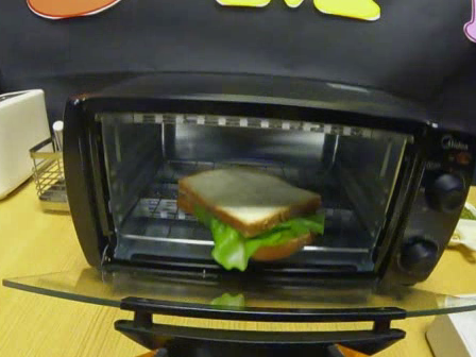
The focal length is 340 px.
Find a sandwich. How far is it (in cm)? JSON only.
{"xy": [258, 213], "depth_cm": 27.7}
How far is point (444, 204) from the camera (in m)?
0.254
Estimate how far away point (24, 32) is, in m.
0.518
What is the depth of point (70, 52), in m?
0.557
